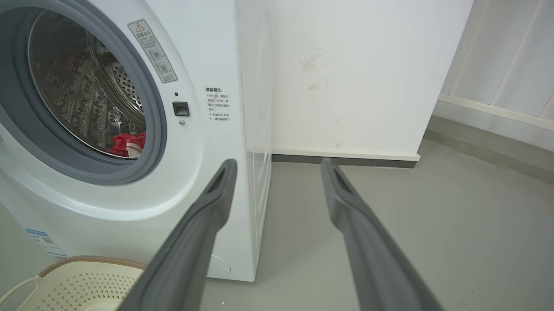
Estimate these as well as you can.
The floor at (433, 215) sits 75.0 cm from the camera.
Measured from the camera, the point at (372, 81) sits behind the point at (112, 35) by 54.4 cm.
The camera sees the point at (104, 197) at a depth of 44.3 cm.
